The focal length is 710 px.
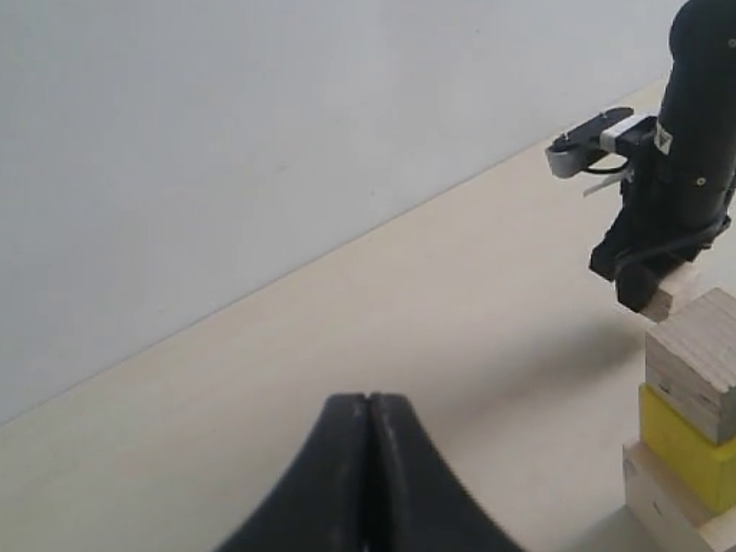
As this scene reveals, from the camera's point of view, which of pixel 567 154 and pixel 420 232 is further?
pixel 420 232

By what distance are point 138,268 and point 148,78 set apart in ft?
0.63

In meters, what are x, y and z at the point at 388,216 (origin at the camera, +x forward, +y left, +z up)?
(0.785, -0.023, 0.067)

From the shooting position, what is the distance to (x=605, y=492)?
0.51 meters

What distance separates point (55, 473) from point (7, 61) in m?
0.37

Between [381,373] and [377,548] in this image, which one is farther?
[381,373]

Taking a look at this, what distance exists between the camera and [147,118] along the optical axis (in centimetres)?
60.8

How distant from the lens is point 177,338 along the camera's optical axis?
745mm

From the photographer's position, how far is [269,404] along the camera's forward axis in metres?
0.65

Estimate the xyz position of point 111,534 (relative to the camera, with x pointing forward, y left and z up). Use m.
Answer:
(0.601, 0.214, -0.215)

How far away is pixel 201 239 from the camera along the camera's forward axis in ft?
2.30

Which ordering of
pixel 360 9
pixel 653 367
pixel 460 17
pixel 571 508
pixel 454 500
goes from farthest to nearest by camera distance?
pixel 460 17 > pixel 360 9 > pixel 571 508 > pixel 653 367 > pixel 454 500

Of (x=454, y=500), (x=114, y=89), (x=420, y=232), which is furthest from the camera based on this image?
(x=420, y=232)

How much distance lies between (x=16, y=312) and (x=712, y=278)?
625 mm

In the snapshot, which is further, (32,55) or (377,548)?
(32,55)

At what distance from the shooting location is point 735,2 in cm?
38.5

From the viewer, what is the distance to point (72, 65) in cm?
55.8

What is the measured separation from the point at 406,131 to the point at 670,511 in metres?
0.44

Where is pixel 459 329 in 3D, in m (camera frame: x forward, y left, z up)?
(0.652, -0.084, -0.050)

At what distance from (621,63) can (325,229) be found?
1.258ft

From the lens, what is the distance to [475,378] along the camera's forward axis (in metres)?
0.61

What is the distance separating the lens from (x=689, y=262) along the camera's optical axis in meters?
0.51

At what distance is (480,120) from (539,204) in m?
0.11
